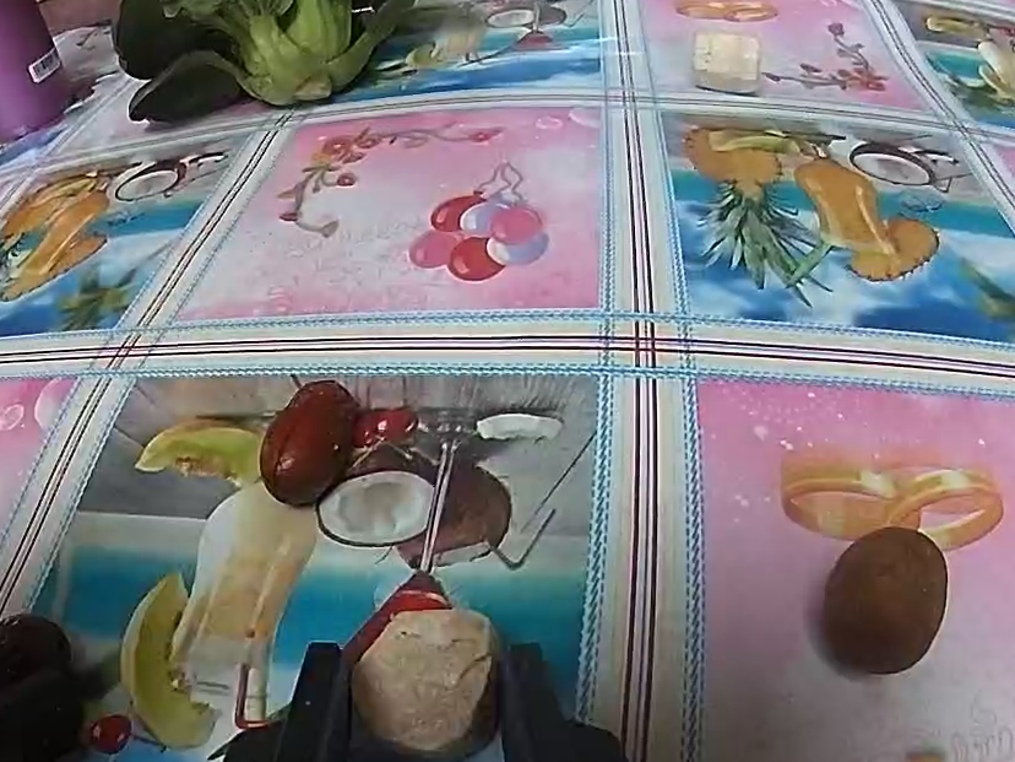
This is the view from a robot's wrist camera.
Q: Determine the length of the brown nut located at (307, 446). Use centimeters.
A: Approximately 2.9 centimeters
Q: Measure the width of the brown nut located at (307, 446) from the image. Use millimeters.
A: Approximately 19 millimeters
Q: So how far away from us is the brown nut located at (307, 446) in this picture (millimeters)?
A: Approximately 155 millimeters
